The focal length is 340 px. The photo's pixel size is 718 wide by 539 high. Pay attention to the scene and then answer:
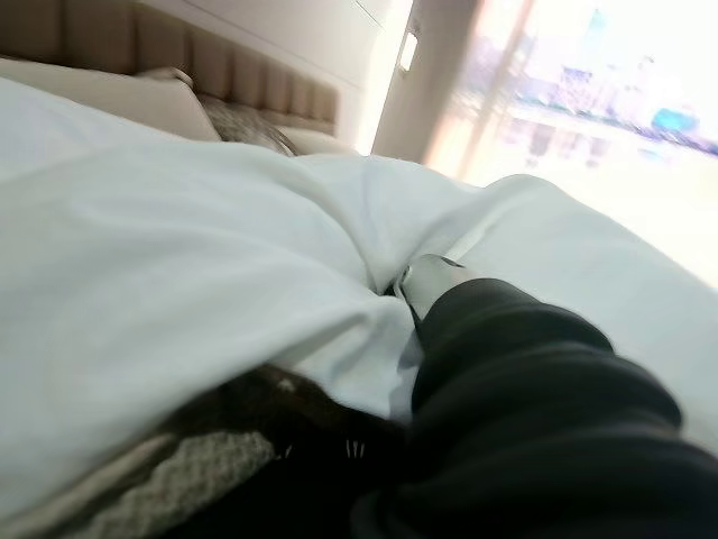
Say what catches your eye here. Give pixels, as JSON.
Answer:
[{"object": "duvet", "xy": [168, 258]}]

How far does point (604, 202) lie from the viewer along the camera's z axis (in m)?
2.35

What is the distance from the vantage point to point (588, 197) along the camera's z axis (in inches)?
94.02
